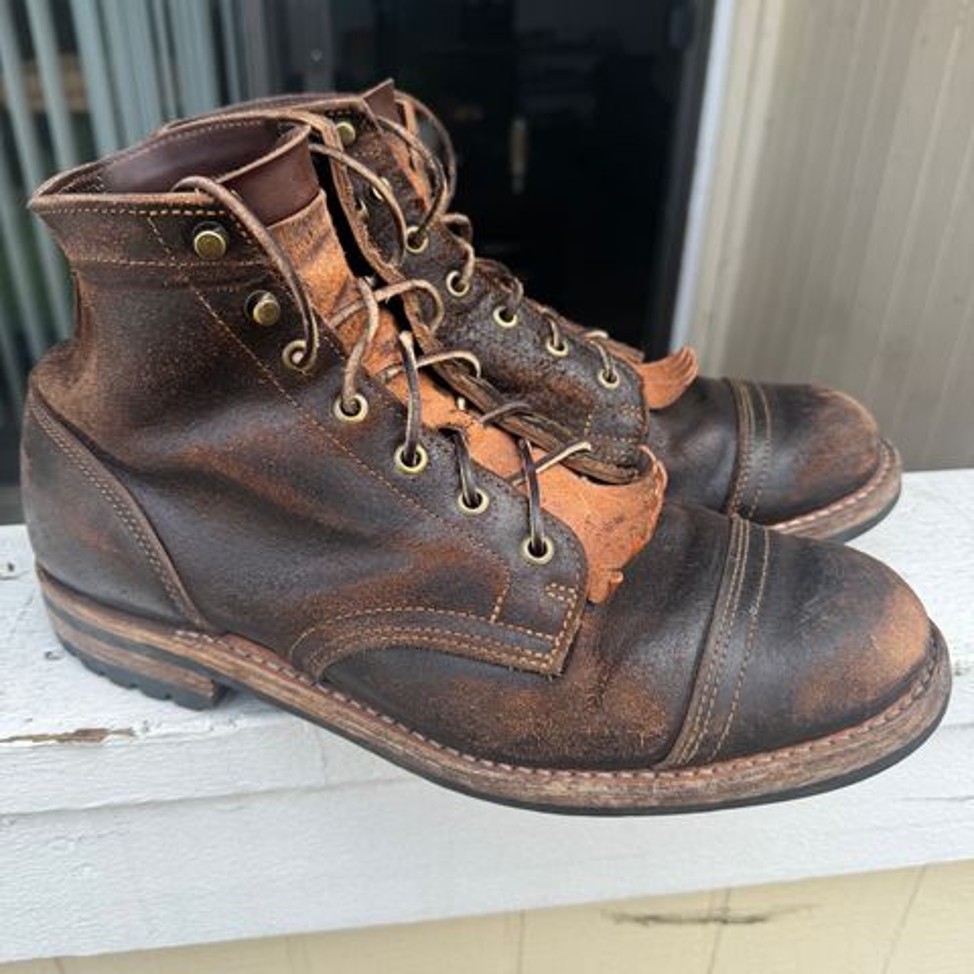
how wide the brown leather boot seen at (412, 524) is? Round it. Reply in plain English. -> Maybe 5 in.
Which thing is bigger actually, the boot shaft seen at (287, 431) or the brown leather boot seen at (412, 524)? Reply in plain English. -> In real life, the brown leather boot.
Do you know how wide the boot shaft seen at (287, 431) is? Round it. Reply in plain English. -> Roughly 5 in.
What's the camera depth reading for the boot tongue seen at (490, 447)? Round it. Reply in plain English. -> 20 in, roughly.
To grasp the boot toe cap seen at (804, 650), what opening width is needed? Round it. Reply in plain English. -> Close to 4 in.
